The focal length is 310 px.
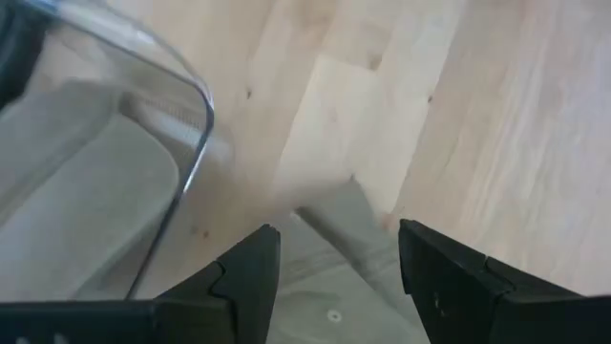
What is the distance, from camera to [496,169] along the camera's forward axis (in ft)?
0.746

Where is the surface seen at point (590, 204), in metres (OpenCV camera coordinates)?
(0.208, 0.022, 0.225)

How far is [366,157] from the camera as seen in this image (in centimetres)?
22.9

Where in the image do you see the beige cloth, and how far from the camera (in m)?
[333,253], 0.188 m

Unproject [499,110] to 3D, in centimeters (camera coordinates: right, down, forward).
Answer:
(14.3, -4.8, 22.9)

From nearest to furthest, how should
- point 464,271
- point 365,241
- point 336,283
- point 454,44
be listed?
1. point 464,271
2. point 336,283
3. point 365,241
4. point 454,44

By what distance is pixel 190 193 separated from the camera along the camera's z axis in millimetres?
229

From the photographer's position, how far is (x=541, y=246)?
22.5 cm

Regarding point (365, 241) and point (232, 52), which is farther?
point (232, 52)

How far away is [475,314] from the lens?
64 millimetres

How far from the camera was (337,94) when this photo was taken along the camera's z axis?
0.231m

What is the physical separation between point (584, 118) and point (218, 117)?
0.899 feet

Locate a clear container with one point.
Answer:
[115, 124]

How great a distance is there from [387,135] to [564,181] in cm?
13.6

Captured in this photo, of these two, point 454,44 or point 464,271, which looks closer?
point 464,271

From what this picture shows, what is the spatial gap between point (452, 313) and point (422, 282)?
0.047ft

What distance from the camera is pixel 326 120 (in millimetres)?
231

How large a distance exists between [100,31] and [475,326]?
11.69 inches

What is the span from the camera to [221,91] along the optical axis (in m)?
0.233
